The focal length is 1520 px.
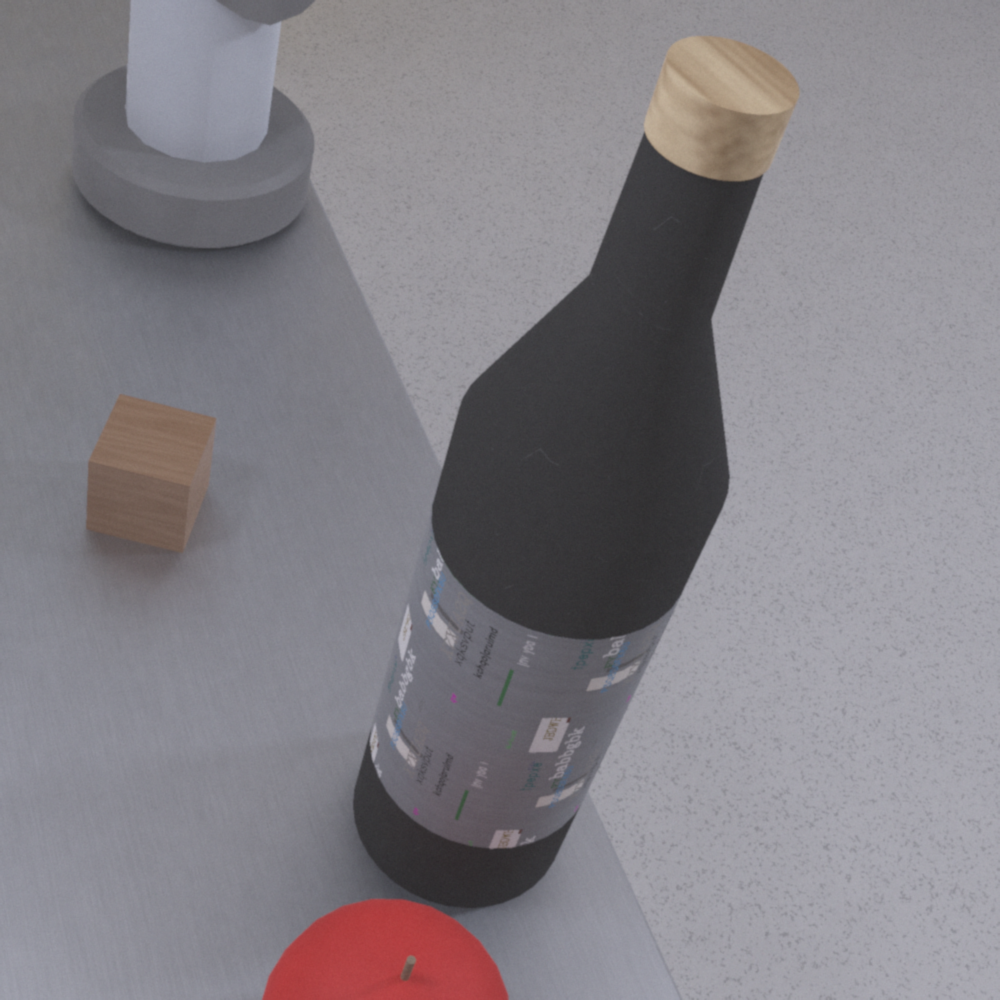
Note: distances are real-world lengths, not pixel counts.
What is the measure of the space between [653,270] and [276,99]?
45.7cm

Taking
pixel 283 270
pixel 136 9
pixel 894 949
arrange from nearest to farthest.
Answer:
pixel 136 9 < pixel 283 270 < pixel 894 949

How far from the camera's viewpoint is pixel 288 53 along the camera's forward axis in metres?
2.061

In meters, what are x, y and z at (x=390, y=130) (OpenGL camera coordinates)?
(-0.143, 0.483, -1.989)

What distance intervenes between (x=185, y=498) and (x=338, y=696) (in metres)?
0.094

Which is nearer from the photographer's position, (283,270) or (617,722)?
(617,722)

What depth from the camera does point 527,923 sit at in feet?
1.697

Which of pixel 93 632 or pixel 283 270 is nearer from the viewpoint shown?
pixel 93 632

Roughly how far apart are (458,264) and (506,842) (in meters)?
1.398

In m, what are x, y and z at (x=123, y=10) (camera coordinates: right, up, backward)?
(-0.209, 0.272, -0.845)

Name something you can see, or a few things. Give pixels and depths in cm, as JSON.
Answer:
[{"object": "cube", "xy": [149, 473], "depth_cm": 56.6}]

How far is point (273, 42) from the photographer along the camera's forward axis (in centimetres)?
69.0

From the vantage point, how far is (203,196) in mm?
696

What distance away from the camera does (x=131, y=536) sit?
1.938 ft

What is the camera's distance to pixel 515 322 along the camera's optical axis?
5.829ft

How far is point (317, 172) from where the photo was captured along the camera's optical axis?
6.206ft

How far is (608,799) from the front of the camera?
1352 millimetres

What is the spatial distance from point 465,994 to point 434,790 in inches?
2.70
